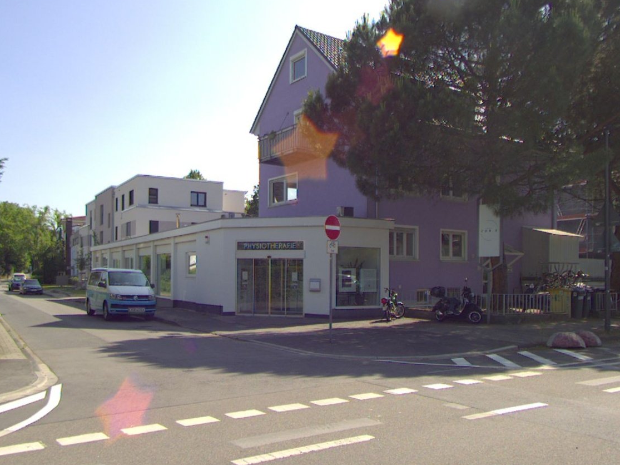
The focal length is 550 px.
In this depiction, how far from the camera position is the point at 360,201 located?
2305 centimetres

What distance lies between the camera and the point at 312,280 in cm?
2008

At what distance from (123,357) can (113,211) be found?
4928cm

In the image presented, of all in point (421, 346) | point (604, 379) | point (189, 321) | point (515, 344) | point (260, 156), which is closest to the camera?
point (604, 379)

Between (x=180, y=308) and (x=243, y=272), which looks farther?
(x=180, y=308)

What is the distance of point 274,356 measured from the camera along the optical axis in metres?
10.2

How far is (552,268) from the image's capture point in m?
28.7

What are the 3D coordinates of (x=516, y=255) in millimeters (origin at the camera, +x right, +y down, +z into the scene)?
(10438, 1180, 29492)

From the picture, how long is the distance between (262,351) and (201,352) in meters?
1.25

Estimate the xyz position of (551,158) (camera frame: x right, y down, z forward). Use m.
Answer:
(6.67, -1.94, 16.43)

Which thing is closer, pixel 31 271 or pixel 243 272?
pixel 243 272

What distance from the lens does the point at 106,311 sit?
19631 mm

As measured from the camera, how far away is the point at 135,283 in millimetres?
20152

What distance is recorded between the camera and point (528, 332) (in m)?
14.6

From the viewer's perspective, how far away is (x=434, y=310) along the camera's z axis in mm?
19581

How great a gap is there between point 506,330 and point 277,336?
5938 mm

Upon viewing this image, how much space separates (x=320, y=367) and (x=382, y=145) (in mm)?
8196

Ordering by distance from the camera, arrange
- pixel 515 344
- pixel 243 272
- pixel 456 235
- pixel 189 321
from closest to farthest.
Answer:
pixel 515 344
pixel 189 321
pixel 243 272
pixel 456 235

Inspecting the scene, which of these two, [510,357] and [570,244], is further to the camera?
[570,244]

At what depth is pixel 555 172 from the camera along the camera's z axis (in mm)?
15633

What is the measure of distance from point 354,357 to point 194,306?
530 inches

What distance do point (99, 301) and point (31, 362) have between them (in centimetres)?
1246

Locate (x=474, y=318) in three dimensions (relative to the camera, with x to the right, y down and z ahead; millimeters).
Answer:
(5197, 2664, 18166)
